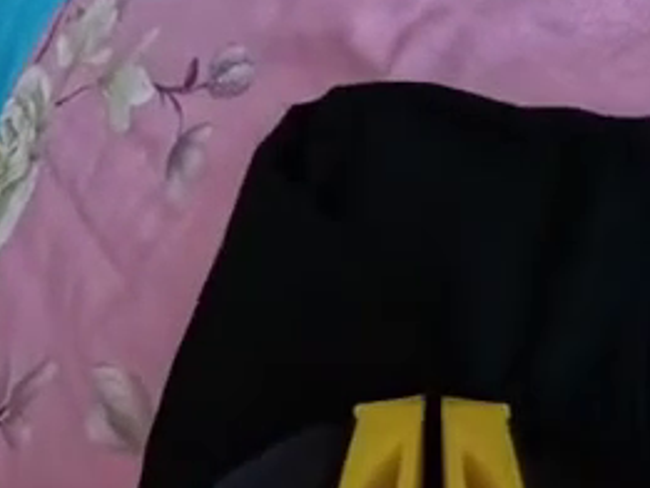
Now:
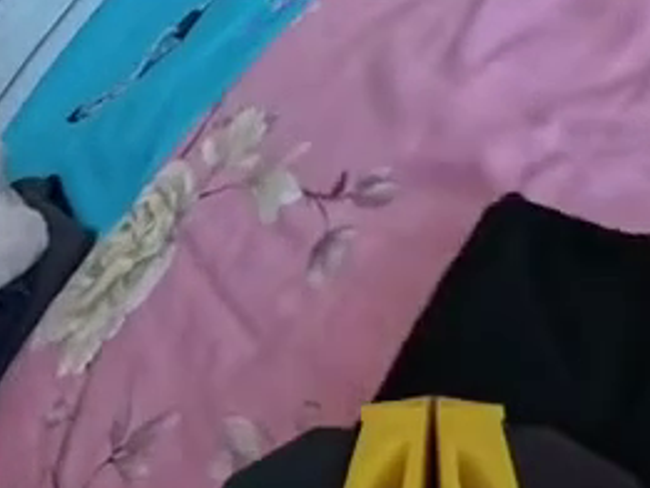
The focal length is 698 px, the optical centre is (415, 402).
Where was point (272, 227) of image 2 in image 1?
[126, 135]
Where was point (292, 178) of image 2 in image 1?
[143, 72]
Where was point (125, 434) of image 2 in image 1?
[6, 392]
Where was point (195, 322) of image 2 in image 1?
[61, 255]
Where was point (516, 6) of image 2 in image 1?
out of view
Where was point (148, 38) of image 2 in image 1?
out of view
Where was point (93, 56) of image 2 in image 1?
out of view
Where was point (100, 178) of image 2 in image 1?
out of view
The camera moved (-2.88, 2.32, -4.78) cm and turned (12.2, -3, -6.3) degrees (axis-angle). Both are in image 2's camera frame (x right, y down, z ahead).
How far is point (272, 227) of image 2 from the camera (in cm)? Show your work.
Same point in image 1: (126, 135)
Lens distortion: too large to triangulate
Depth by eye ≈ 37.4 cm
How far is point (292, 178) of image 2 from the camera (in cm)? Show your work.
Same point in image 1: (143, 72)
Lens distortion: too large to triangulate
Depth by eye ≈ 38.3 cm
